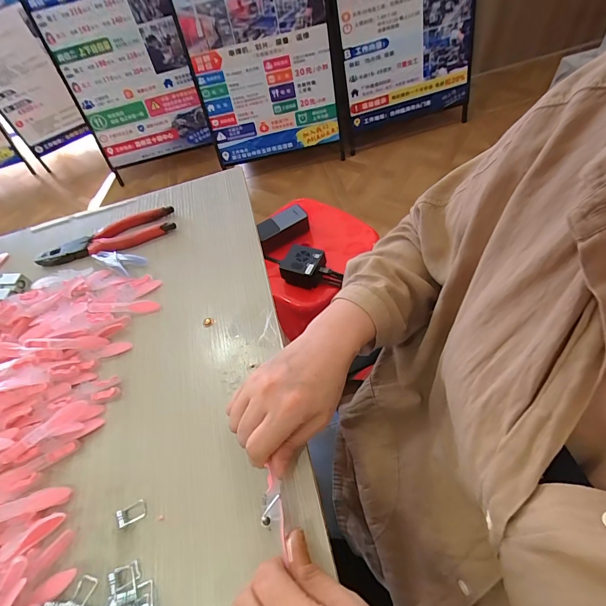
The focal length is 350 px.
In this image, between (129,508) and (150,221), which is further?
(150,221)

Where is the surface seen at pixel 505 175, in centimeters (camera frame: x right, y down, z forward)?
(14.4, -9.1, 25.1)

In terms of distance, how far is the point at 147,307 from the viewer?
1.321 feet

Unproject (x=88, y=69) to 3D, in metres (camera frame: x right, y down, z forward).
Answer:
(-1.026, -1.115, 1.682)

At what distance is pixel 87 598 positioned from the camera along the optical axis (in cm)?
26.3

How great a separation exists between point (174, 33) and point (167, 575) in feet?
7.07

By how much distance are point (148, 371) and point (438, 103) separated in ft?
6.59

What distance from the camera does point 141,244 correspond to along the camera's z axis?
46.5 centimetres

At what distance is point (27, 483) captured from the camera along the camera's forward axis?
0.31 m

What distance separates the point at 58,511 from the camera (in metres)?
0.30

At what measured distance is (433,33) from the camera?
1.54 meters

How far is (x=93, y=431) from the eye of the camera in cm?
33.4

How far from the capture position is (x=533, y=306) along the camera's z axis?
0.22m

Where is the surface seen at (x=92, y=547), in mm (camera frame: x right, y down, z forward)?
(-168, 196, 282)

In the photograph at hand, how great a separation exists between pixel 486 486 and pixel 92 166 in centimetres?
277.5

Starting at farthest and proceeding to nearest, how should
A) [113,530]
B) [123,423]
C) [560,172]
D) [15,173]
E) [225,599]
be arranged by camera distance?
1. [15,173]
2. [123,423]
3. [113,530]
4. [225,599]
5. [560,172]

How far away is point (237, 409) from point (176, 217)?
0.32 meters

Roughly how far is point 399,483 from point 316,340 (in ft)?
0.70

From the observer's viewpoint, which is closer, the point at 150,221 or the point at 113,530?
the point at 113,530

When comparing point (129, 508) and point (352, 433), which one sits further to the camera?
point (352, 433)

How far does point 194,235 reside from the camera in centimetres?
47.4

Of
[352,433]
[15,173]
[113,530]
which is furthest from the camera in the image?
[15,173]

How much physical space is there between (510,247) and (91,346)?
1.326 feet
